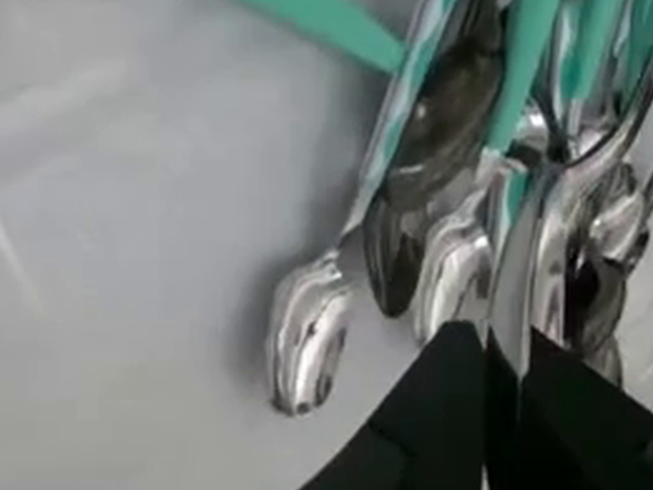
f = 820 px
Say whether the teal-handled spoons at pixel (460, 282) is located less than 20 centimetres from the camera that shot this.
no
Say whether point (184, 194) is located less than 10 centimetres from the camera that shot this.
no
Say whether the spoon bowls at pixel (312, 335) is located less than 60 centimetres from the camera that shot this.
yes
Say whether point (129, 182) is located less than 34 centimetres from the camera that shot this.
yes
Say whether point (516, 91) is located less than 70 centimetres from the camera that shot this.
yes
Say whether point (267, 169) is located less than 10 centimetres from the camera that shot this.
no
